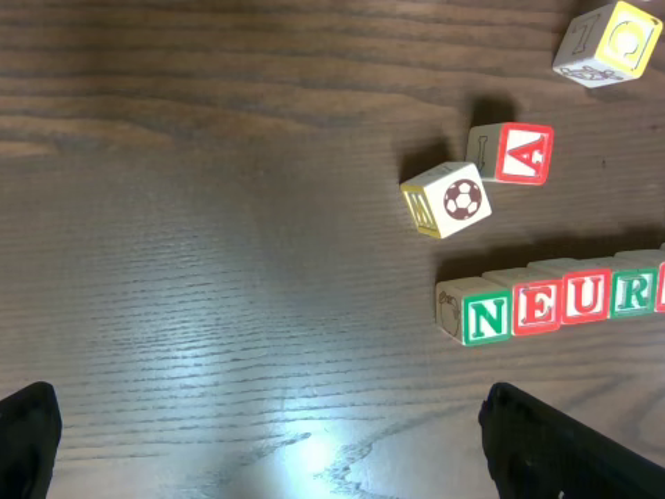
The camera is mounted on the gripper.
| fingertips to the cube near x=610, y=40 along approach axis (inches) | 7.1 |
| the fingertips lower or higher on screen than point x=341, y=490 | higher |
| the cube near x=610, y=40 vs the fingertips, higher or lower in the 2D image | higher |
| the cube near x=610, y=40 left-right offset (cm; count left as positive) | -17.6 |
